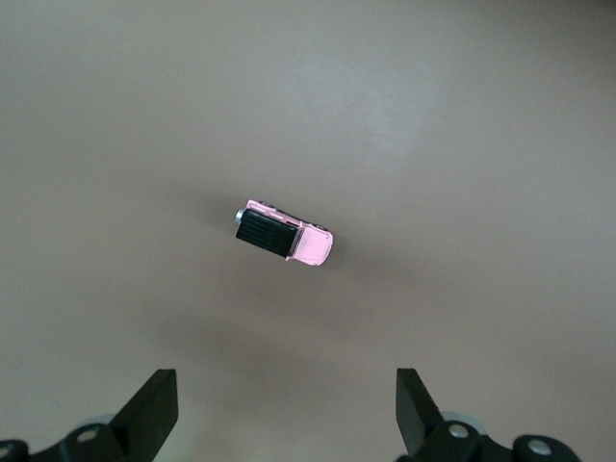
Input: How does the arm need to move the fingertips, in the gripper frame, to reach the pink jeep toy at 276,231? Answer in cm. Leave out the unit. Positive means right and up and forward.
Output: [-3.3, 4.0, 30.8]
